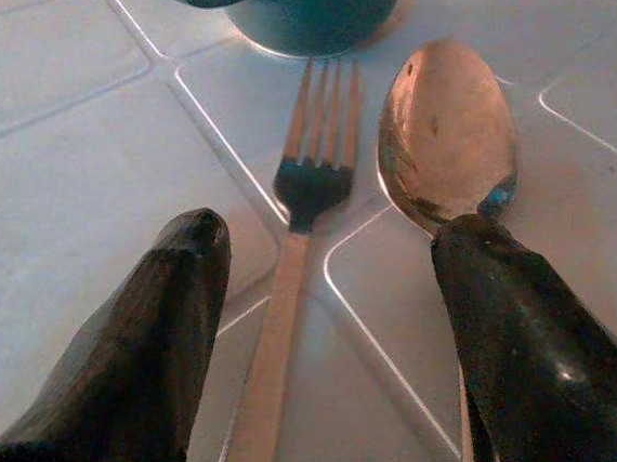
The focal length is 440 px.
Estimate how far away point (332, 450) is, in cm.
8.7
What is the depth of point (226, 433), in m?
0.087
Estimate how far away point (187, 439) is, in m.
0.073
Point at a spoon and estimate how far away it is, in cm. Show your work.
Location: (448, 137)
Endpoints: (377, 156), (510, 114)
Apparent size = √((510 - 377)² + (156 - 114)²) = 139 px
Actual size ≈ 3.9 cm
Depth = focal length · actual size / apparent size = 440 · 3.9 / 139 = 12.3 cm
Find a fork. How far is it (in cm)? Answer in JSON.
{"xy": [294, 247], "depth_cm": 11.7}
